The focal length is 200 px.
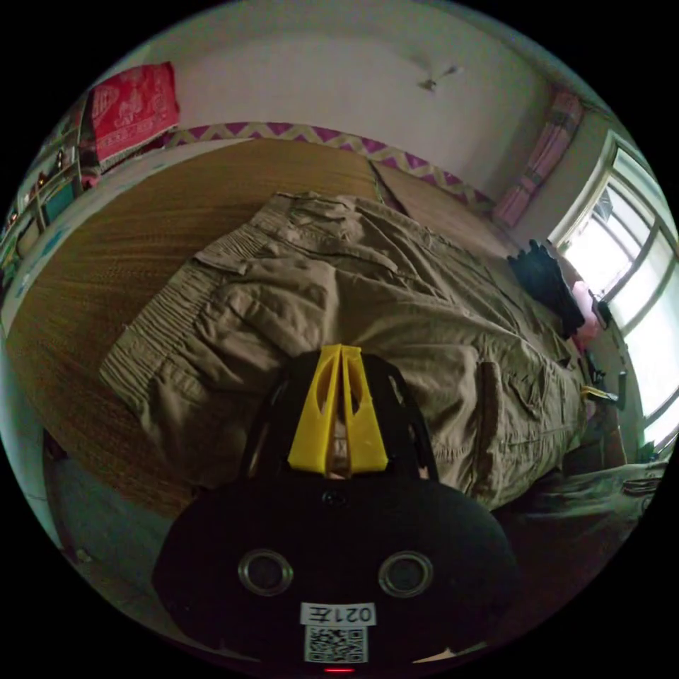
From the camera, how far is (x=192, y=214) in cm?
34.1

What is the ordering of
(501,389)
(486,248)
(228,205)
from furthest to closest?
1. (486,248)
2. (228,205)
3. (501,389)

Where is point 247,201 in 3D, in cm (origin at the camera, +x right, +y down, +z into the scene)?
(-25.8, -38.1, 41.3)

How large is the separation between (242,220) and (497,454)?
71.1 centimetres

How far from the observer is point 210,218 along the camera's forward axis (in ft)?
1.139

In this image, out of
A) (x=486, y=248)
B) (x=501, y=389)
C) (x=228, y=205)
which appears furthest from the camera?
(x=486, y=248)

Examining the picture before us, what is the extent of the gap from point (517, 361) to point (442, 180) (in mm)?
2645

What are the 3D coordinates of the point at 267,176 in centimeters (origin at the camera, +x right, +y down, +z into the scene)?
(-28.2, -61.7, 54.2)

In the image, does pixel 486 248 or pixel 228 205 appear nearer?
pixel 228 205

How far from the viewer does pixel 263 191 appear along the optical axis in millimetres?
465

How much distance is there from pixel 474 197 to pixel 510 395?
9.808 feet

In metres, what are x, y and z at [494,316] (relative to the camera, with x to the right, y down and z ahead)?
(0.449, -0.087, 0.493)

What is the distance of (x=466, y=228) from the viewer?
3.285 feet

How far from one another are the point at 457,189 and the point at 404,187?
1598mm

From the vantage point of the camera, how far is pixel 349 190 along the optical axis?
0.642m

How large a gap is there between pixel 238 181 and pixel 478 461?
0.975 meters

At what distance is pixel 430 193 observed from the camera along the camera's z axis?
4.234 ft

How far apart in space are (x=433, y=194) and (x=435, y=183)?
940 millimetres

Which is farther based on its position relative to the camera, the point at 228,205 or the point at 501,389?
the point at 228,205

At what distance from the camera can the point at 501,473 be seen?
0.831 ft

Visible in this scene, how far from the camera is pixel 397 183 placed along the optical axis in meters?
1.095

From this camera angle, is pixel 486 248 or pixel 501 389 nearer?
pixel 501 389

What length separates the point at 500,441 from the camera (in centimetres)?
27.4
